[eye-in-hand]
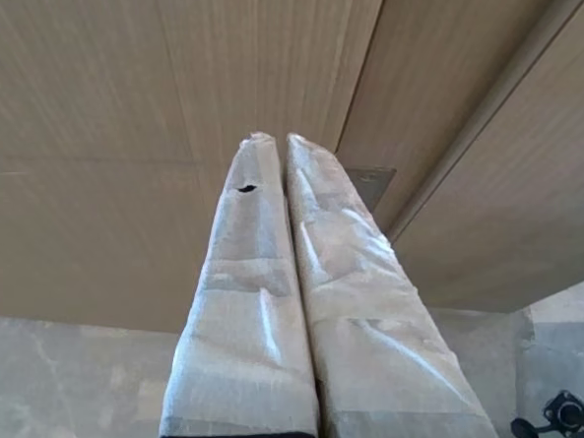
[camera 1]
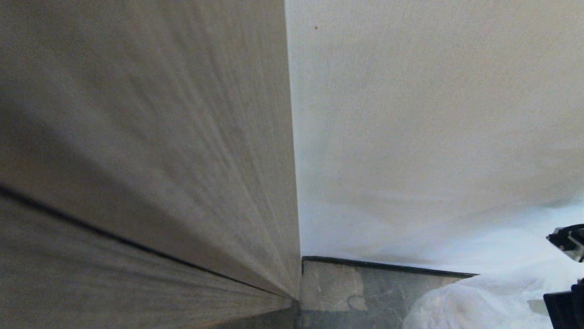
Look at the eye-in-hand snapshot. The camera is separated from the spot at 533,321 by 28.2 inches.
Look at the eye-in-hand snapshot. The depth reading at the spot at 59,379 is 26.5 inches.
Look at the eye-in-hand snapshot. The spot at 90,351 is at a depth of 27.0 inches.
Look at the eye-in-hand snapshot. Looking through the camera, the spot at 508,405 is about 27.1 inches away.
